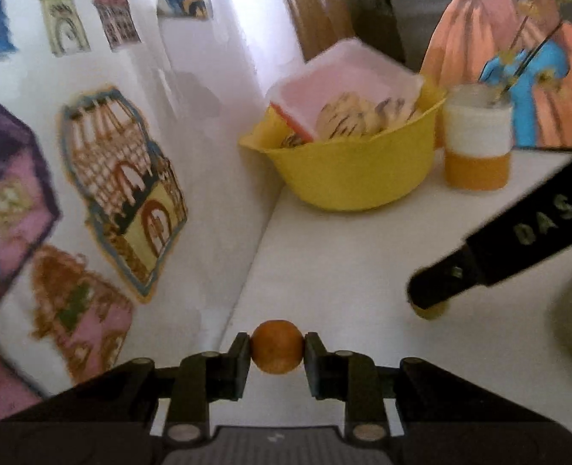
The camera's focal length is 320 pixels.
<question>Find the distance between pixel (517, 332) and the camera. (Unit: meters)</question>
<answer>Estimated at 0.154 meters.</answer>
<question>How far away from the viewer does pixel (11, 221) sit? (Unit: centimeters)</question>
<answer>Estimated at 7.7 centimeters.</answer>
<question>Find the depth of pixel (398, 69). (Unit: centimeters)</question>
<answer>I'd say 30.1 centimeters.</answer>
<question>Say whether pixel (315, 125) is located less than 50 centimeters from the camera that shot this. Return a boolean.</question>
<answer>true</answer>
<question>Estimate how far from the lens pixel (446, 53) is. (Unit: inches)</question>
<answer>19.7 inches or so.</answer>
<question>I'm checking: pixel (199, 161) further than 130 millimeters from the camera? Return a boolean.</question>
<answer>true</answer>
